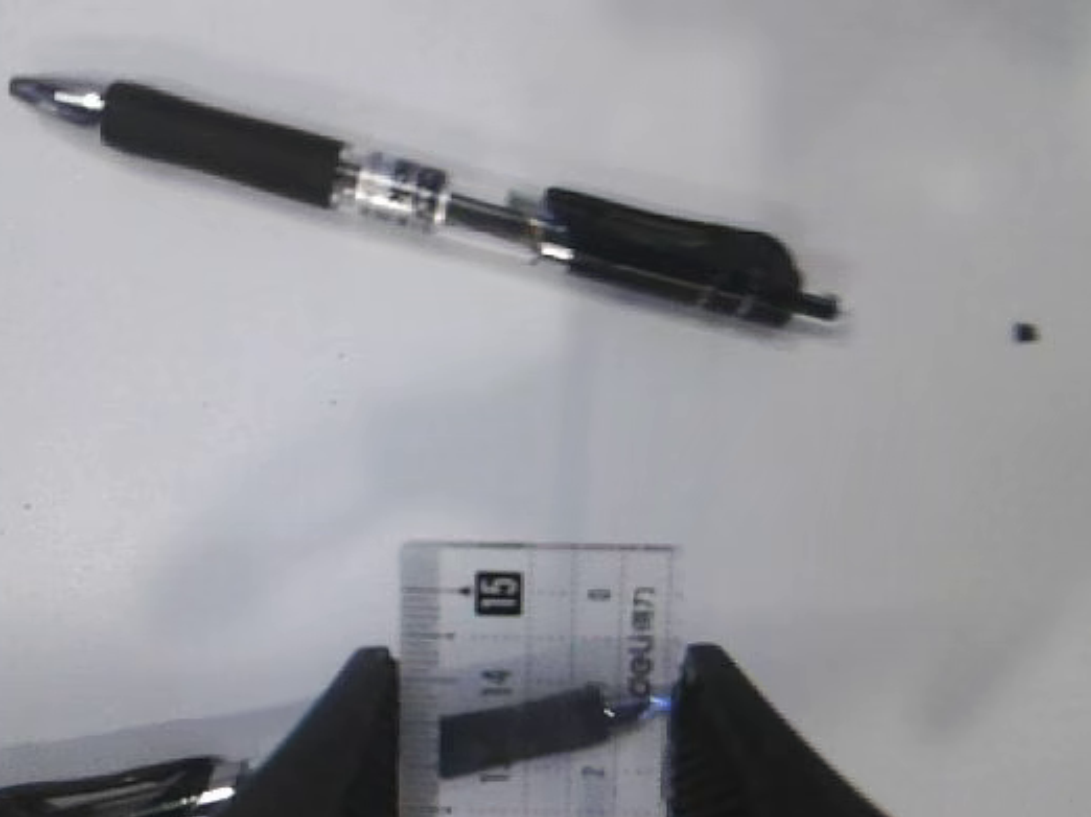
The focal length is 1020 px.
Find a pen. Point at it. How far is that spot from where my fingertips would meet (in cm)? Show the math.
Where the fingertips would meet: pixel (530, 678), depth ≈ 12.1 cm
Pen: pixel (734, 272), depth ≈ 18.3 cm
Forward = object depth - fingertip depth = 18.3 - 12.1 = 6.2 cm
Right of the fingertips ≈ 3.6 cm
Down from the fingertips ≈ -5.9 cm
Total distance = √(forward² + right² + down²) = √(6.2² + 3.6² + (-5.9)²) = 9.3 cm
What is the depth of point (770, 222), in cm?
19.2
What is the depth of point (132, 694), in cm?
19.2
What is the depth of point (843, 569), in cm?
20.3
